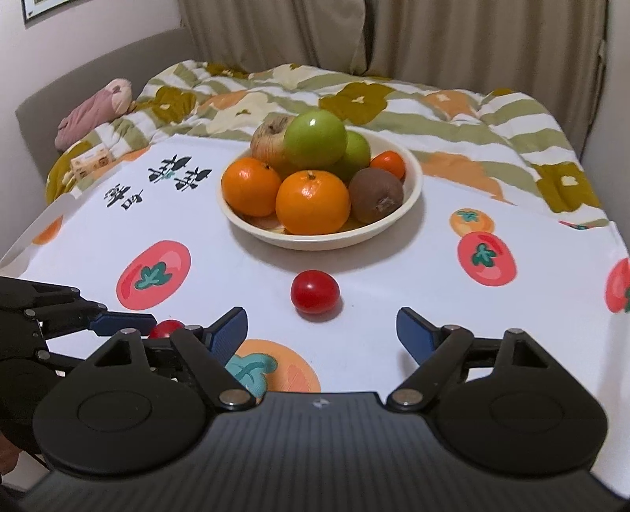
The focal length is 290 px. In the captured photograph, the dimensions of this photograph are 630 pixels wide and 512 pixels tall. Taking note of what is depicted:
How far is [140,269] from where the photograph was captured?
0.821ft

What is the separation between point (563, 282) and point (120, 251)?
450 mm

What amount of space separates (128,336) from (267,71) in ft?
5.13

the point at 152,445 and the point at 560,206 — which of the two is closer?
the point at 152,445

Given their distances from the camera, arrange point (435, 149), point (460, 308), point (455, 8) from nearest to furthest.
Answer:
point (460, 308) → point (435, 149) → point (455, 8)

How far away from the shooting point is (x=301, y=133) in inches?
9.23

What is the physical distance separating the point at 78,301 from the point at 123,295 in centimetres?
8.4

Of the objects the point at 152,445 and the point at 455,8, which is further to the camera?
the point at 455,8

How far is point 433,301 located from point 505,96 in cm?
99.5

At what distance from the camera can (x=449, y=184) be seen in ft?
1.01

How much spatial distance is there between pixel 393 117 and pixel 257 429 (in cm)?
84.2

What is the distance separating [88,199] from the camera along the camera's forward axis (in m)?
0.35

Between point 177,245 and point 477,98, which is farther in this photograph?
point 477,98

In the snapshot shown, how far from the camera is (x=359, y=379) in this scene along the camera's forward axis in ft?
0.56

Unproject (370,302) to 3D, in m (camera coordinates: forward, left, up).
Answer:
(0.212, -0.038, -0.044)

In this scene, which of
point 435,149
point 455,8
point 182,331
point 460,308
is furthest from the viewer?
point 455,8

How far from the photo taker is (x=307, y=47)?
1203mm

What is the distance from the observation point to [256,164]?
0.25 m

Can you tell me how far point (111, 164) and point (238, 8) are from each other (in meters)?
1.09

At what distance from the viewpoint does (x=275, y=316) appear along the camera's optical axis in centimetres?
21.0

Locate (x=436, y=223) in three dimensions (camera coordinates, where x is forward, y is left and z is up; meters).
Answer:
(0.263, -0.111, 0.017)

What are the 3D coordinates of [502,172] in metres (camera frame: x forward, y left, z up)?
(0.574, -0.426, 0.162)

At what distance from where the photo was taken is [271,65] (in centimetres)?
137.8
